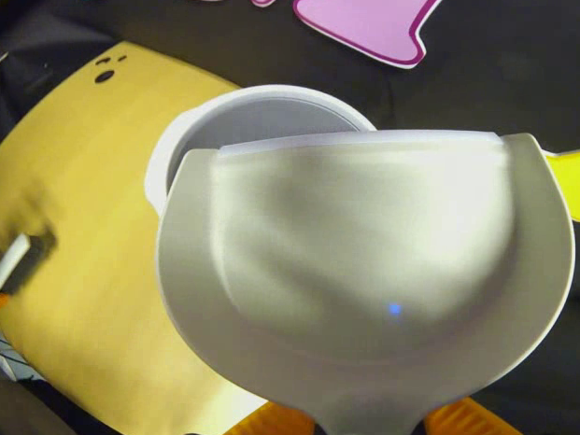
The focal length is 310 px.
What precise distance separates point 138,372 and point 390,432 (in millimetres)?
319

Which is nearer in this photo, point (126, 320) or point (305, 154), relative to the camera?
point (305, 154)

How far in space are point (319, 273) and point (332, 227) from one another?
0.030 meters

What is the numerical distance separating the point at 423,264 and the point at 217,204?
128 mm

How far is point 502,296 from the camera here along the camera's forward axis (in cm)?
11.8

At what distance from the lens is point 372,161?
0.528 ft

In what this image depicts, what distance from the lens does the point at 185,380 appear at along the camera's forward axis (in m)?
0.282

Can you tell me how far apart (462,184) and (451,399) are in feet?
0.420

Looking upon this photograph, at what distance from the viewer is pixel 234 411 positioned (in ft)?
0.911

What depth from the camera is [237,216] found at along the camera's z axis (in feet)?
0.589

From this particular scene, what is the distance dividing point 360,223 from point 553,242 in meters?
0.105

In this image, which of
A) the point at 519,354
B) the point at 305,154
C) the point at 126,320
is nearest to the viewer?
the point at 519,354

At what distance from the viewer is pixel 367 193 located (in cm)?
16.2

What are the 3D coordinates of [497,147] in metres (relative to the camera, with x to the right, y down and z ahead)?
(0.118, -0.052, 0.141)

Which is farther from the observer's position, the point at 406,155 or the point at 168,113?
the point at 168,113

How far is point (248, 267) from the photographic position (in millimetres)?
169

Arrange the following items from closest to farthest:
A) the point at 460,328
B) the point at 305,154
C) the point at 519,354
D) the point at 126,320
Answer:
the point at 519,354 < the point at 460,328 < the point at 305,154 < the point at 126,320

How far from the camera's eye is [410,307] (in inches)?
5.50

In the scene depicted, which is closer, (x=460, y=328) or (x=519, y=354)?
(x=519, y=354)

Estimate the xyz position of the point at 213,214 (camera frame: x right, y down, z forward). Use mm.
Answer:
(-48, -3, 180)

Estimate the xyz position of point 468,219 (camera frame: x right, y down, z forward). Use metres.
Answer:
(0.097, 0.000, 0.143)

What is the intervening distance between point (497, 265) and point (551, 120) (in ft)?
0.585

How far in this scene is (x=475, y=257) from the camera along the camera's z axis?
0.137 metres
